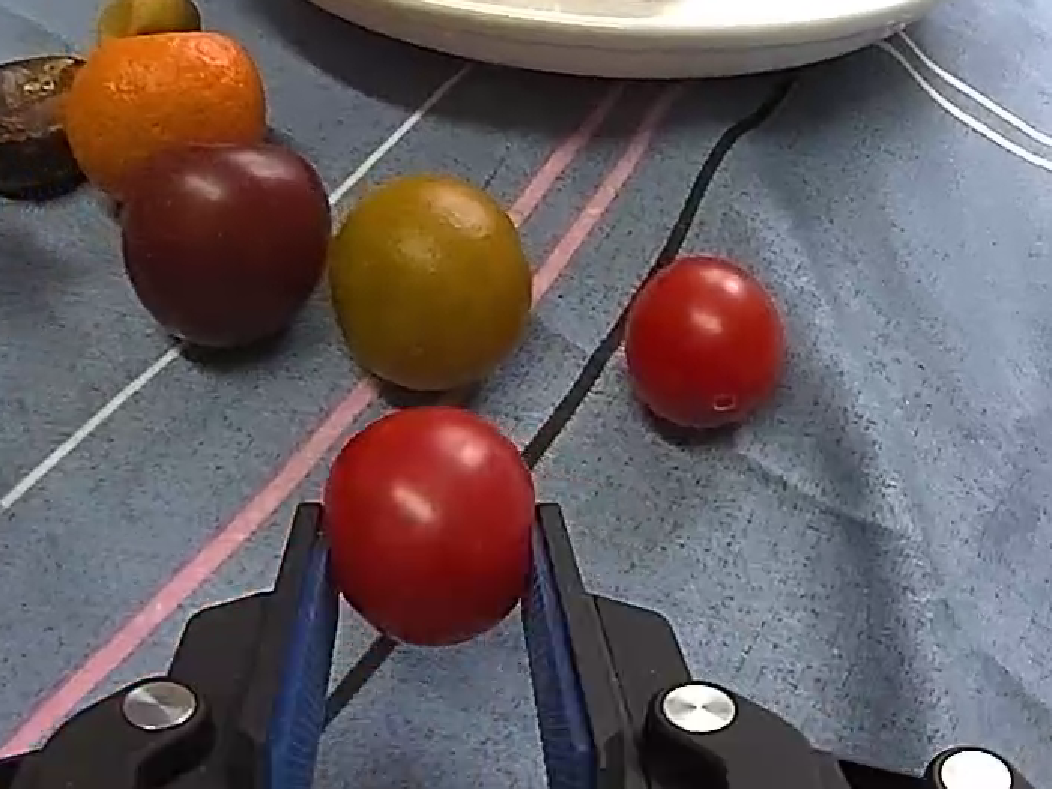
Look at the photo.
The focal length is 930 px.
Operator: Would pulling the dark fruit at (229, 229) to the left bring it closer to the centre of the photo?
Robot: No
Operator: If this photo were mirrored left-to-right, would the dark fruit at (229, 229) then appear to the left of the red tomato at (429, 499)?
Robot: No
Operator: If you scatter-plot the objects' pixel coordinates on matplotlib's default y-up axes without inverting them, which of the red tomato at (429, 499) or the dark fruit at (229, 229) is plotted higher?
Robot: The red tomato
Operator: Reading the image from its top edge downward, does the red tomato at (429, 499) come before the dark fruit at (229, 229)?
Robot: No
